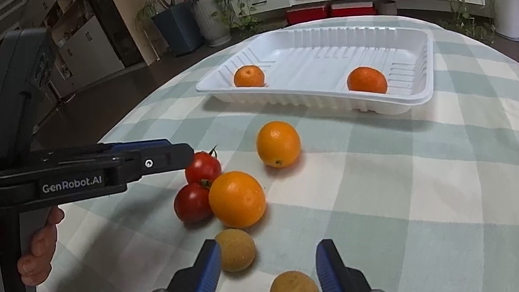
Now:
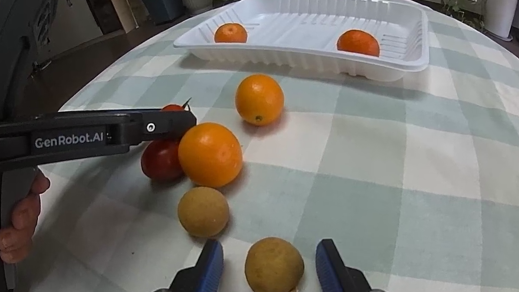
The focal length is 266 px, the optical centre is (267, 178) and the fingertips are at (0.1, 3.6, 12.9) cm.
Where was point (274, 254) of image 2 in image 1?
[293, 285]
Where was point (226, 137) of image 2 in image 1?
[250, 184]
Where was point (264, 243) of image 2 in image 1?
[285, 275]
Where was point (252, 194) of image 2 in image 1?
[275, 231]
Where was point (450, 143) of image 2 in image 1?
[455, 171]
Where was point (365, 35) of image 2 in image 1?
[372, 72]
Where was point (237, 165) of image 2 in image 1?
[261, 208]
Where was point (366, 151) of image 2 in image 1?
[376, 187]
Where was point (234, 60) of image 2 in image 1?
[254, 101]
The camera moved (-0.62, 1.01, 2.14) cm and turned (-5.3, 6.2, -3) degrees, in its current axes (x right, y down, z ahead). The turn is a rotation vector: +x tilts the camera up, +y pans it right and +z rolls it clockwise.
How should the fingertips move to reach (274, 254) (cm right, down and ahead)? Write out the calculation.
Same point in image 1: (293, 285)
Lens distortion: small
Corrected for the turn = (293, 285) rotated by (5.3, -6.2, 3) degrees = (259, 257)
Disparity in x = 259 - 274 = -15 px
Pixels from centre = 259 - 267 = -8 px
Depth = (focal length * move right - pixels from centre * move ahead) / disparity = (266 * (-0.62) - (-8) * 2.14) / (-15) = (-164.92 - (-17.12)) / (-15) = -147.8 / (-15) = 9.9 cm
Right of the camera = (x - centre x) * depth / focal length = (274 - 267) * 9.9 / 266 = 0.3 cm
Down from the camera = (y - centre y) * depth / focal length = (254 - 178) * 9.9 / 266 = 2.8 cm
From the fingertips = (right, down, depth) - fingertips = (0.3, 2.8, 9.9) - (0.1, 3.6, 12.9) = (0.2, -0.8, -3.0) cm
Between the fingers? maybe
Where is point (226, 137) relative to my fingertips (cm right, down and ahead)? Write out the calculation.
Same point in image 1: (250, 184)
Lens distortion: small
Corrected for the turn = (250, 184) rotated by (5.3, -6.2, 3) degrees = (221, 158)
Disparity in y = 158 - 137 = 21 px
Pixels from centre = 158 - 178 = -20 px
Depth = (focal length * move down - pixels from centre * move ahead) / disparity = (266 * 1.01 - (-20) * 2.14) / 21 = (268.66 - (-42.8)) / 21 = 311.46 / 21 = 14.8 cm
Right of the camera = (x - centre x) * depth / focal length = (226 - 267) * 14.8 / 266 = -2.3 cm
Down from the camera = (y - centre y) * depth / focal length = (137 - 178) * 14.8 / 266 = -2.3 cm
From the fingertips = (right, down, depth) - fingertips = (-2.3, -2.3, 14.8) - (0.1, 3.6, 12.9) = (-2.4, -5.9, 1.9) cm
Between the fingers? no
